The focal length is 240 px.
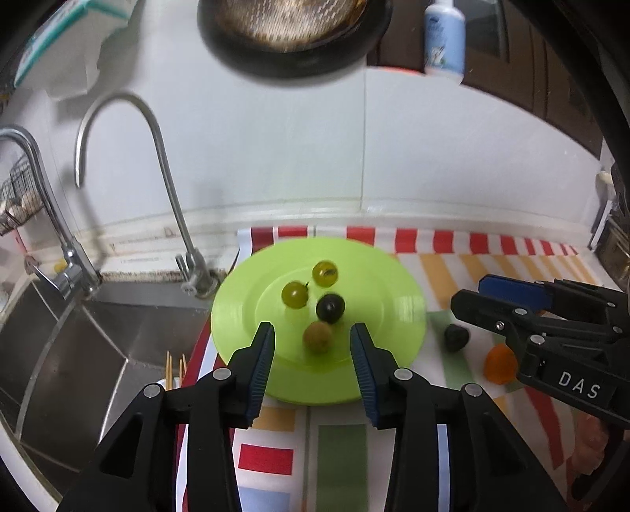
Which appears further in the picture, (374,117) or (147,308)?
(147,308)

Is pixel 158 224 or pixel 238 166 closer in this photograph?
pixel 238 166

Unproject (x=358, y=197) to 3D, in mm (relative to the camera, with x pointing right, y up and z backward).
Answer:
(66, 100, -329)

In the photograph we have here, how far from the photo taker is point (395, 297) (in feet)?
0.82

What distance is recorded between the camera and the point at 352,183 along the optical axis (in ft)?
1.04

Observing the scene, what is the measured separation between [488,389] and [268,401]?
0.20 metres

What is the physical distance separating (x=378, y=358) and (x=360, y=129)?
27.8cm

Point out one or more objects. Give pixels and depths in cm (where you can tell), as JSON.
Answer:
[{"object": "steel sink", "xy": [79, 347]}, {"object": "dark pan", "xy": [291, 35]}, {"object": "orange fruit", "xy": [499, 363], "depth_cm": 15.7}, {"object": "green plate", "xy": [377, 275], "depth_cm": 27.7}]

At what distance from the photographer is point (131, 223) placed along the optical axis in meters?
0.35

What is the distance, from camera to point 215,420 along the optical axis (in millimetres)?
55

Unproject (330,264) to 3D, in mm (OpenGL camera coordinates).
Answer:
(20, 4, -270)

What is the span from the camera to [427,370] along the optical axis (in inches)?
7.52

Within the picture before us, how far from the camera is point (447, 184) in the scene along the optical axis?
0.31 meters

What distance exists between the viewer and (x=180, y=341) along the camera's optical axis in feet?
1.01

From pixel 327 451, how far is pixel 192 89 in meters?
0.41

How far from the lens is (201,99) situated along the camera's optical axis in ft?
0.76

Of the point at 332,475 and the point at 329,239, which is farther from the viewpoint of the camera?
the point at 329,239

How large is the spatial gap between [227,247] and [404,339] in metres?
0.28
